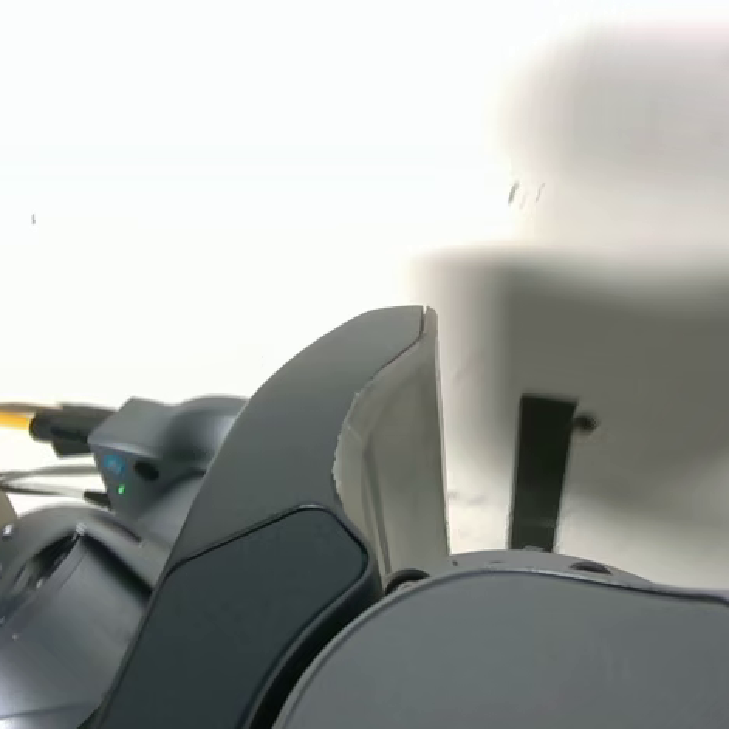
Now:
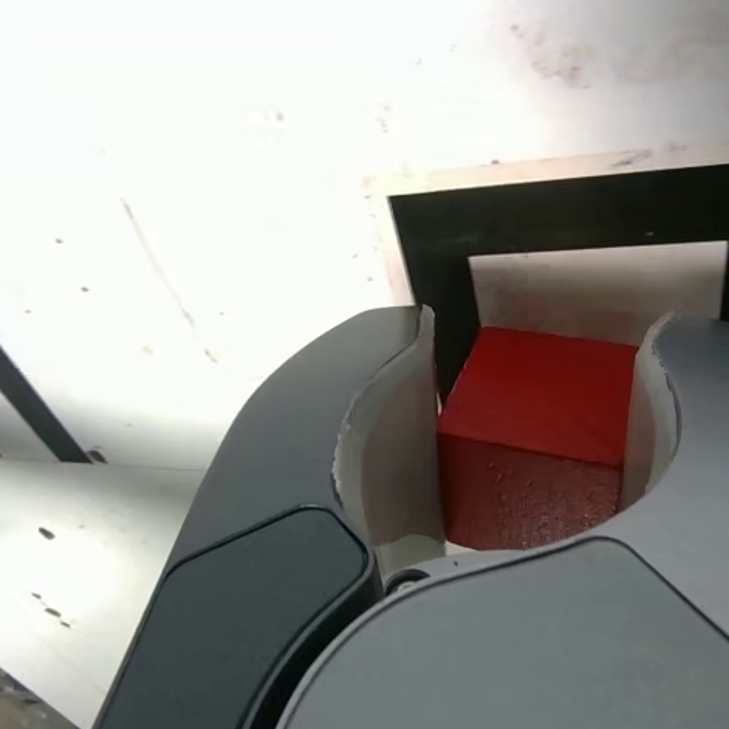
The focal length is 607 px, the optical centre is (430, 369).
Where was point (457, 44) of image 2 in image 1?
out of view
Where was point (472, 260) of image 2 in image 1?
out of view
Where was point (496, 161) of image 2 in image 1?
out of view
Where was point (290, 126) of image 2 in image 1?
out of view
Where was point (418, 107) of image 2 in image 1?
out of view
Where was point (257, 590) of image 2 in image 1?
on the gripper
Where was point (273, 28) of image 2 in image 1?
out of view
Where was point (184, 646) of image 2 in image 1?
on the gripper
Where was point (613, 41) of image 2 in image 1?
out of view
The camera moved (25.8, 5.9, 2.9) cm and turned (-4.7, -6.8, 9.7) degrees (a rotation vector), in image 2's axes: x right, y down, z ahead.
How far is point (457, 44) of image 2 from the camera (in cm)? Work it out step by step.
Match in image 1: out of view, so can't triangulate
Estimated depth: about 12.5 cm
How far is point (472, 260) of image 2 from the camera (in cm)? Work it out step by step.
Match in image 1: out of view, so can't triangulate
Estimated depth: about 15.7 cm
